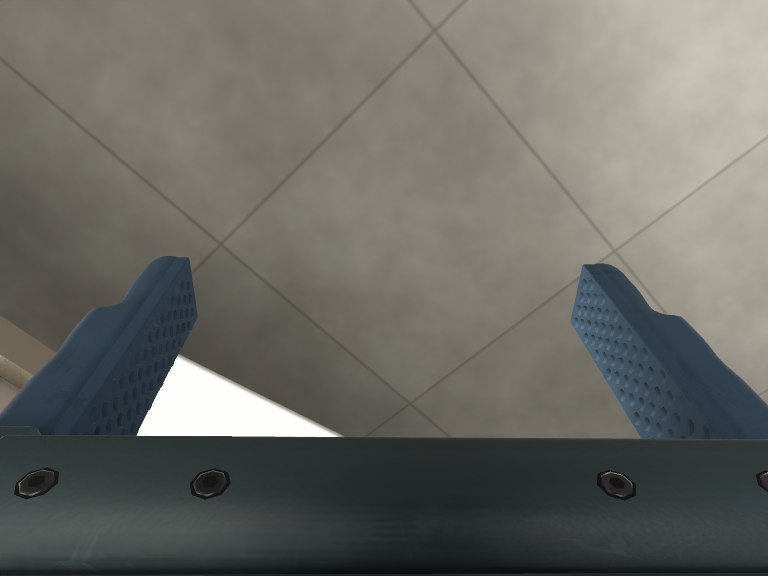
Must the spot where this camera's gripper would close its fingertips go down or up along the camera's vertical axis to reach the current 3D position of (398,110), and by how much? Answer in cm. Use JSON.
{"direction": "up", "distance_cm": 33.9}

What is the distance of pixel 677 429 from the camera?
111mm

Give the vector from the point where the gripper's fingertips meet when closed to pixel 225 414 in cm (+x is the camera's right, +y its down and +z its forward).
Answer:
(-12.1, 9.5, 26.3)

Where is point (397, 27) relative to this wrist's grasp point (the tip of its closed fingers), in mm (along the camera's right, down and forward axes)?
(23, -466, 840)

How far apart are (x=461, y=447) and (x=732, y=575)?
0.032 meters

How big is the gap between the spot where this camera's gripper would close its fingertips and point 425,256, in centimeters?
105.7

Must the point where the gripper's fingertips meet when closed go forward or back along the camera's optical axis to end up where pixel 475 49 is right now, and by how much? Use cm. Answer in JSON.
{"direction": "forward", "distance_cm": 86.0}

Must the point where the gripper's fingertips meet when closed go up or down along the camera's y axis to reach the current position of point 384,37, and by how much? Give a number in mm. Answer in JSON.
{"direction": "up", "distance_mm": 452}

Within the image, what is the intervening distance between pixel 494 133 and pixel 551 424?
0.772 m

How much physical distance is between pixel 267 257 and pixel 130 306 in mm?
1095

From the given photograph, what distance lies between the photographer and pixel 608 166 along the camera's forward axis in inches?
44.59

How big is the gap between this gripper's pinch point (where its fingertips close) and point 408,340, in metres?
1.158

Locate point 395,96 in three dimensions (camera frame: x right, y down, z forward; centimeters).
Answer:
(2.2, -36.1, 105.9)

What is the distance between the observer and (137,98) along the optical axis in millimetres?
1048

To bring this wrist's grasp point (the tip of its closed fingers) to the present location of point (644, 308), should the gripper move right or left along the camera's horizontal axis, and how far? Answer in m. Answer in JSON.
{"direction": "right", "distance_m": 0.063}

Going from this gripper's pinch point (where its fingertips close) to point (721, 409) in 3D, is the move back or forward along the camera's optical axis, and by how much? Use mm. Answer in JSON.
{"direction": "back", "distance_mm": 60}

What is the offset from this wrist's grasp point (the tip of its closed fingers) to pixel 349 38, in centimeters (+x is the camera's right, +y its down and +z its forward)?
(-6.3, -44.9, 84.6)

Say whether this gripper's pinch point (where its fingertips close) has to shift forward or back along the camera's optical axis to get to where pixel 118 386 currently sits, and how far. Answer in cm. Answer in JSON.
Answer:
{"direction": "back", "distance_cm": 5.1}

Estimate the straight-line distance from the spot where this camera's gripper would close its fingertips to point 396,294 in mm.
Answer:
1093

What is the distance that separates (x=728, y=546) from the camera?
6.3 centimetres
